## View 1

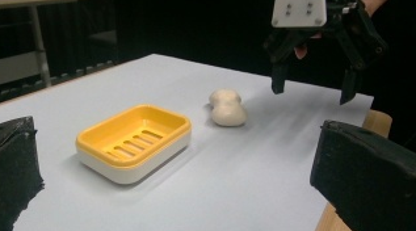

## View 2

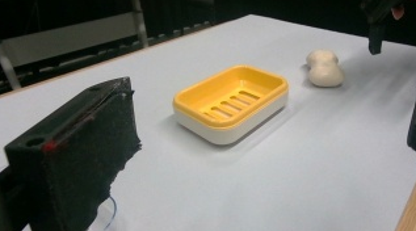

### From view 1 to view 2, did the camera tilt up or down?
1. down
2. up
1. down

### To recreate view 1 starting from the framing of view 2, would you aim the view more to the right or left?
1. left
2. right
2. right

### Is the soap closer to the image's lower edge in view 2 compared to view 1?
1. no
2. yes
1. no

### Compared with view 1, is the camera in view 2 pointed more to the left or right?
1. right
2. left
2. left

